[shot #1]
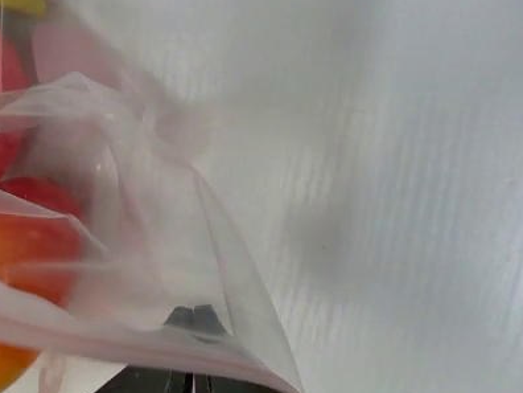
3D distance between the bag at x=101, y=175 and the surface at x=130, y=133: 21 millimeters
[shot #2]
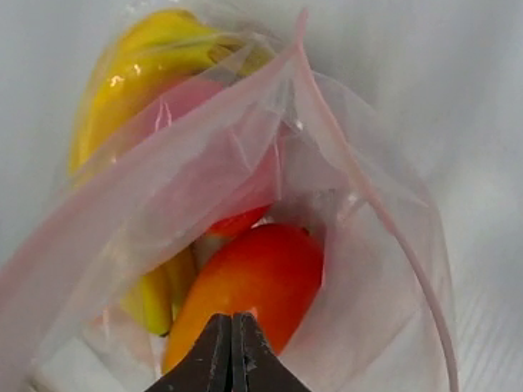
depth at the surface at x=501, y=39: 257 millimeters
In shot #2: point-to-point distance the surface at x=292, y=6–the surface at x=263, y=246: 130 millimeters
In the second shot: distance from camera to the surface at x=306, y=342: 308 millimeters
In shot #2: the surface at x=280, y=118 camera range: 291 millimeters
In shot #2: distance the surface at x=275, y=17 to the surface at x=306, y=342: 180 millimeters
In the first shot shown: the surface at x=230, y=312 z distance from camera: 203 millimeters
